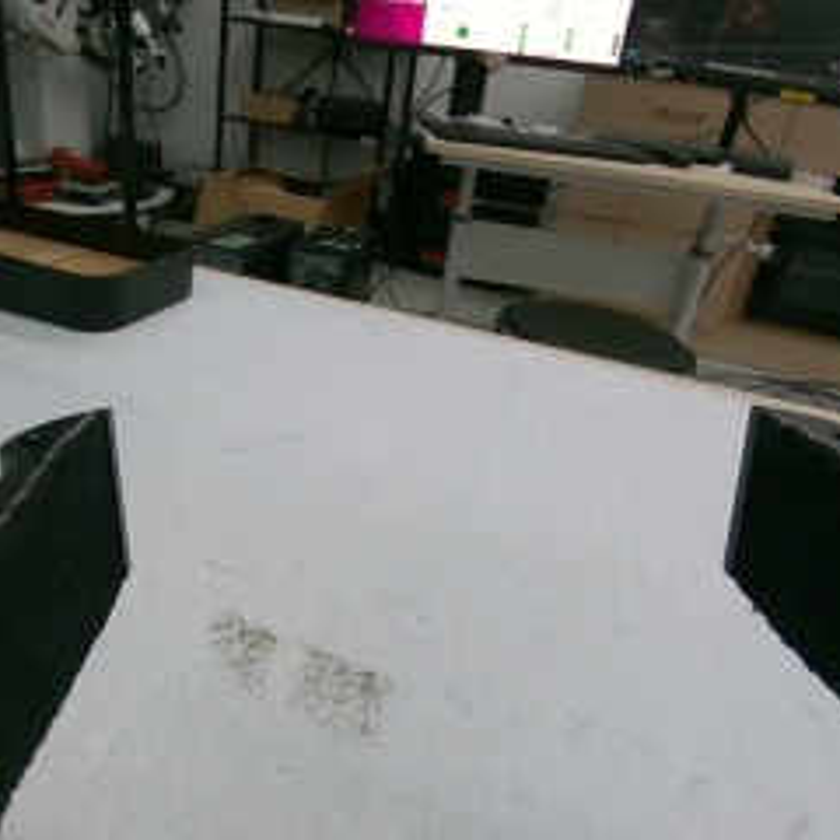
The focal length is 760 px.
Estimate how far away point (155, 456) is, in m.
0.28
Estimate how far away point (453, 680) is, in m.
0.20
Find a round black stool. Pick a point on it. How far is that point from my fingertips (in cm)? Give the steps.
Where the fingertips would meet: at (405, 463), depth ≈ 11.2 cm
Round black stool: at (579, 327), depth ≈ 123.6 cm
Ahead = object depth − fingertip depth = 123.6 − 11.2 = 112.4 cm
Right of the fingertips ≈ 37.1 cm
Down from the fingertips ≈ -15.5 cm
Distance = √(ahead² + right² + down²) = √(112.4² + 37.1² + (-15.5)²) = 119.4 cm
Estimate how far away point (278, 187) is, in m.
2.71
